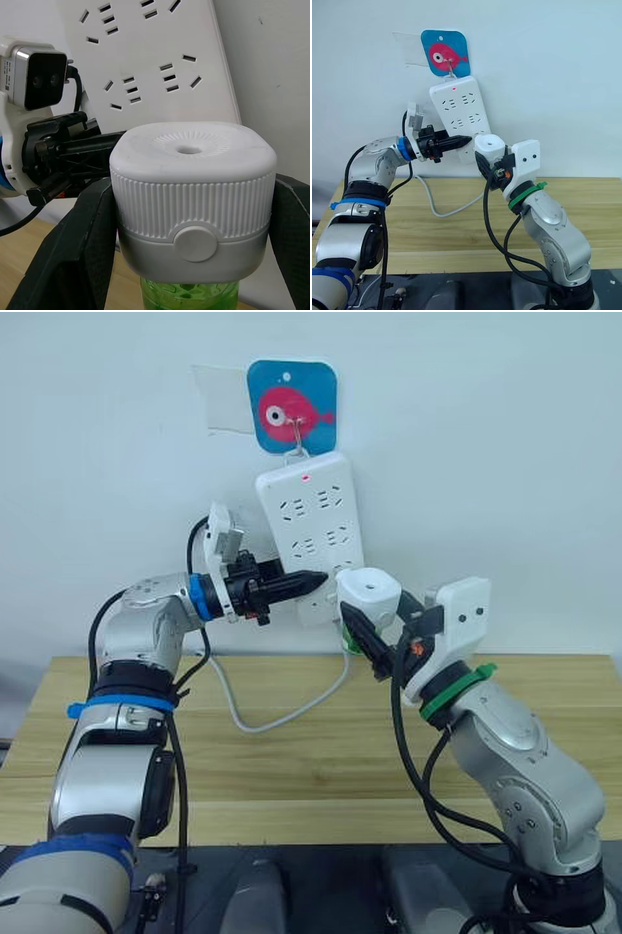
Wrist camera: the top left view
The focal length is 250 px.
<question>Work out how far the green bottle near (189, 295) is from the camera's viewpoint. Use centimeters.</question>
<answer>Measured from the camera, the green bottle near (189, 295) is 8.8 centimeters away.</answer>
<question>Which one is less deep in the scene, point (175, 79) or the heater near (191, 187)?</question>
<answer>Depth-wise, of point (175, 79) and the heater near (191, 187), the nearer is the heater near (191, 187).</answer>
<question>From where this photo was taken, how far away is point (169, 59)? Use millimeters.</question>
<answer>Along the camera's viewing axis, point (169, 59) is 152 millimeters out.</answer>
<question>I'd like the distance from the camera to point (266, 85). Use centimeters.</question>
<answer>From the viewpoint of this photo, point (266, 85) is 16.7 centimeters away.</answer>
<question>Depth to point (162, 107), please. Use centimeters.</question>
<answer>The range from the camera to point (162, 107) is 16.7 centimeters.</answer>
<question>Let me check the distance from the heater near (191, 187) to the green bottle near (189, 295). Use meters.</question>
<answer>The vector from the heater near (191, 187) to the green bottle near (189, 295) has a length of 0.044 meters.</answer>
